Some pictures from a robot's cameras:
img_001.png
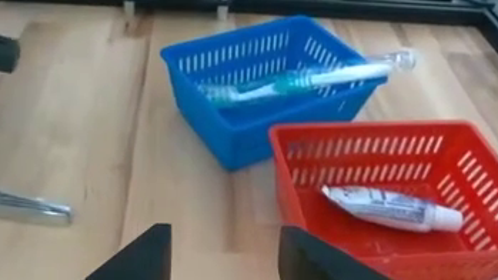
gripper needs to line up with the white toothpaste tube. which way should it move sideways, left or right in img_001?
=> Right
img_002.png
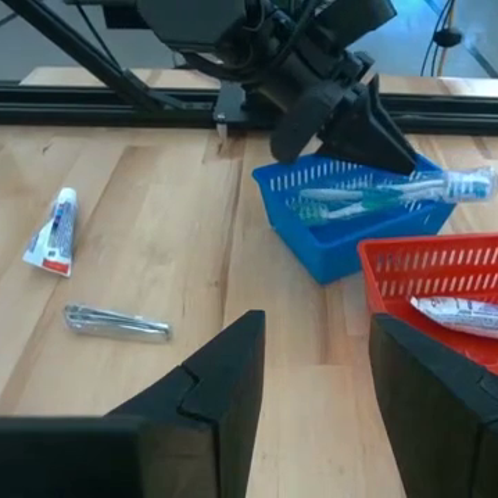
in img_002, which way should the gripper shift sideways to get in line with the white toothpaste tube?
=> Right
